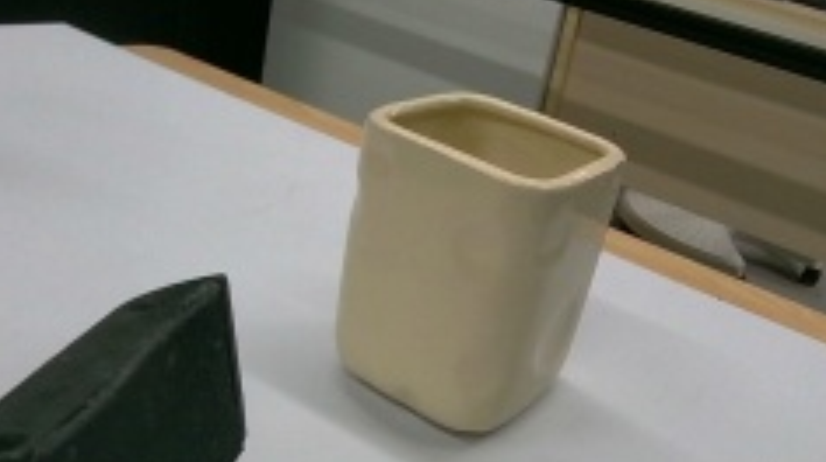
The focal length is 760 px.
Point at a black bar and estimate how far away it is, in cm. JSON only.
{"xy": [817, 68], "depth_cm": 104.0}
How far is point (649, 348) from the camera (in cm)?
38.3
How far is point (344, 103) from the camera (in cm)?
177.8
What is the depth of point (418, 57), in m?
1.652
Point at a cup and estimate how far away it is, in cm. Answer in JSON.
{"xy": [477, 274], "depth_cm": 25.2}
